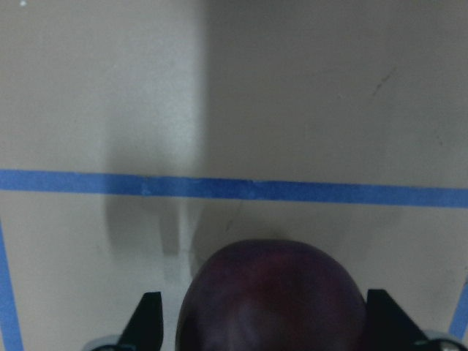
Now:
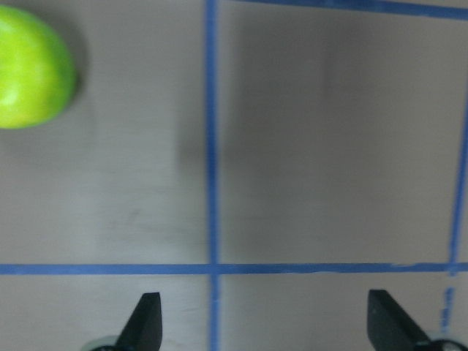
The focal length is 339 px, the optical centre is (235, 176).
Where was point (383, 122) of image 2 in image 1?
out of view
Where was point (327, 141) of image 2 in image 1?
out of view
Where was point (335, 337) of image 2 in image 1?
out of view
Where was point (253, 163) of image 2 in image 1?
out of view
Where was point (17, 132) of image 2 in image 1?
out of view
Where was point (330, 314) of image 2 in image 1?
out of view
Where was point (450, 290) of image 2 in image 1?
out of view
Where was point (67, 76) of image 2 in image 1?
out of view
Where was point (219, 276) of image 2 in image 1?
out of view
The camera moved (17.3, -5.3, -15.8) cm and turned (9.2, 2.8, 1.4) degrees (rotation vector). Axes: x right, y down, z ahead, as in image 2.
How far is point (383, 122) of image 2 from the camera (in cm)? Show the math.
Same point in image 1: out of view, so can't triangulate
Estimated depth ~ 31.4 cm
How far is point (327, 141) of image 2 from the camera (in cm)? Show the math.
Same point in image 1: out of view, so can't triangulate
Estimated depth ~ 31.1 cm
